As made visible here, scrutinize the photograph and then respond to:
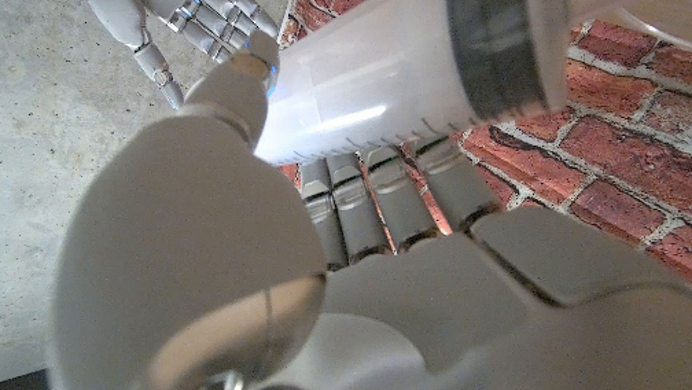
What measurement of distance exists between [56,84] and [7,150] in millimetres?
184

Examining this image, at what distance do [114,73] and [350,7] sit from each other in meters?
0.62

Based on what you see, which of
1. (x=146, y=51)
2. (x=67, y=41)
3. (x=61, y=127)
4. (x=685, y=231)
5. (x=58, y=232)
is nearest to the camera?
(x=146, y=51)

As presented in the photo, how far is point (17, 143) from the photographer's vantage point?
0.66 metres

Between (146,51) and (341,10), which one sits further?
(341,10)

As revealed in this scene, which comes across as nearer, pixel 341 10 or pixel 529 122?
pixel 529 122

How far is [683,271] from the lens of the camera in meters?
0.40

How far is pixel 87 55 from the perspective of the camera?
655 mm

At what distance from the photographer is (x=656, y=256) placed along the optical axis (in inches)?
16.14

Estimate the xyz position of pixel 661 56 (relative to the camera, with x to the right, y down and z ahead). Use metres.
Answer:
(0.440, -0.179, 0.456)

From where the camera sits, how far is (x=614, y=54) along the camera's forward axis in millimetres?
488

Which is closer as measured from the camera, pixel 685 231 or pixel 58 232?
pixel 685 231

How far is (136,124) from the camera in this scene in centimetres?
80.5

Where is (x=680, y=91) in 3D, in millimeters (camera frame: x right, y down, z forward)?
(437, -126, 430)

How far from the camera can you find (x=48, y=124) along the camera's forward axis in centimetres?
67.6

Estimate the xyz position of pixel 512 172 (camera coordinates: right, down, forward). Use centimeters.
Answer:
(27.4, -3.5, 52.5)

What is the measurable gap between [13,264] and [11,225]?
12.7cm

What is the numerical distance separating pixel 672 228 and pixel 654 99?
0.16m

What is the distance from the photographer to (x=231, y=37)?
0.31 metres

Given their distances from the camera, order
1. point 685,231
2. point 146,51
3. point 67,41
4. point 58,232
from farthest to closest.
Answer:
point 58,232
point 67,41
point 685,231
point 146,51

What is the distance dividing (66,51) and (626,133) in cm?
104.7

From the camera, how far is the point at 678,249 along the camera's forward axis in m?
0.40

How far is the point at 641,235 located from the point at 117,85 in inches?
41.31
